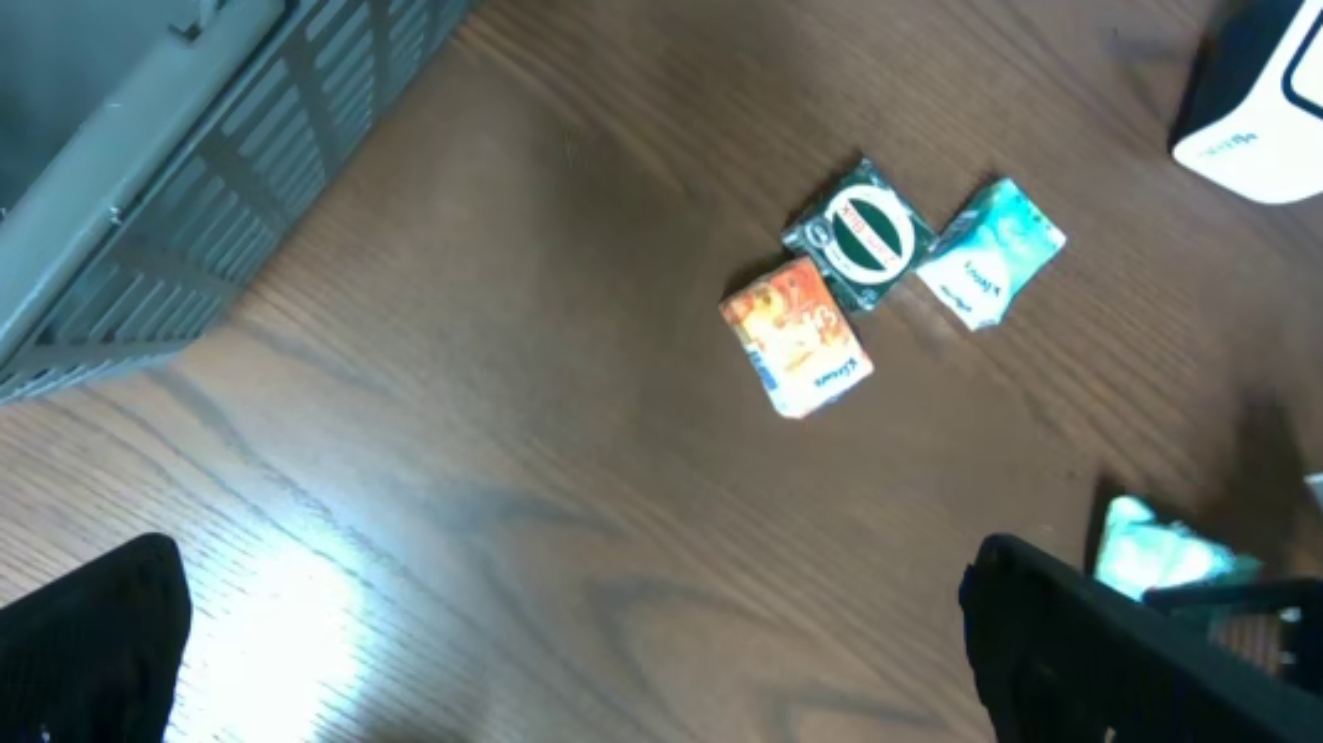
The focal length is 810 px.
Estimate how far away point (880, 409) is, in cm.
46.5
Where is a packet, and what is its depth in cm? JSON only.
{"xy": [999, 243], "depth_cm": 45.1}
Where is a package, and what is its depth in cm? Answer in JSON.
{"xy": [786, 318], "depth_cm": 42.9}
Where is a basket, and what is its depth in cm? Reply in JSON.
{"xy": [30, 219], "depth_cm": 17.0}
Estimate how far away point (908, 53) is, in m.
0.49
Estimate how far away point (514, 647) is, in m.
0.42
